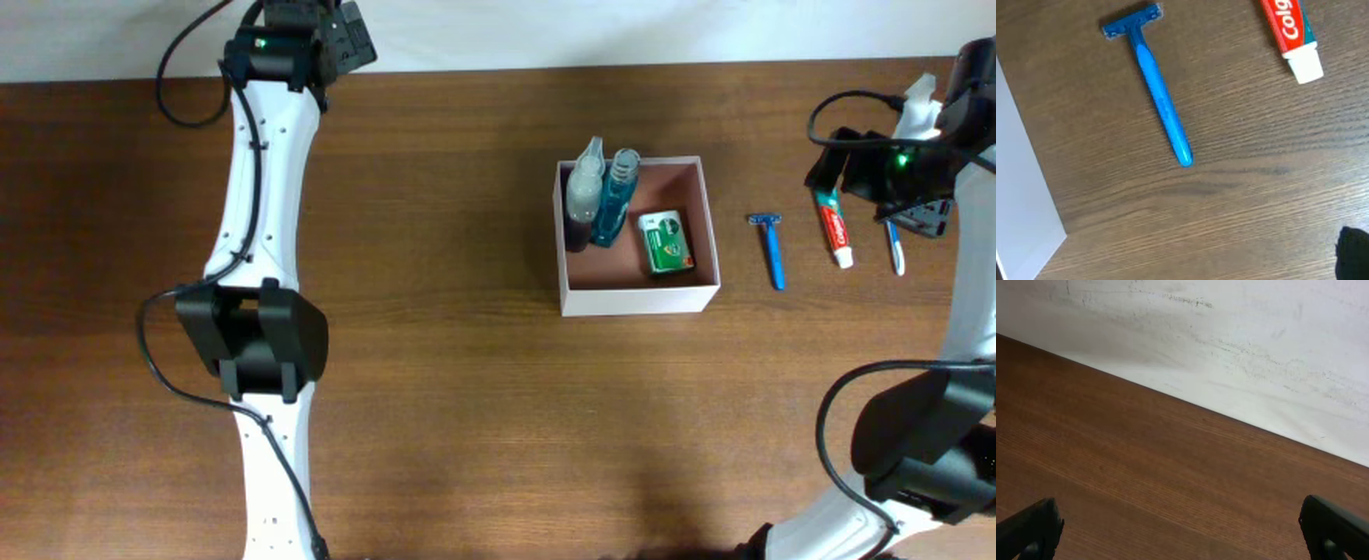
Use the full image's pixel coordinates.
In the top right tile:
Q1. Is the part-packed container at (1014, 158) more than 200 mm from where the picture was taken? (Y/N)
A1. Y

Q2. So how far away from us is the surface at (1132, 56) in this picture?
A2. I'd say 28.9 cm.

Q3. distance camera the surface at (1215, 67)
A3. About 28.8 cm from the camera.

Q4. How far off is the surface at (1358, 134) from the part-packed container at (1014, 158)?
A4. It comes to 23.7 cm.

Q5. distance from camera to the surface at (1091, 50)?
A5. Depth: 29.0 cm.

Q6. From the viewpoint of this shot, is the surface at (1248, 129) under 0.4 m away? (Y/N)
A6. Y

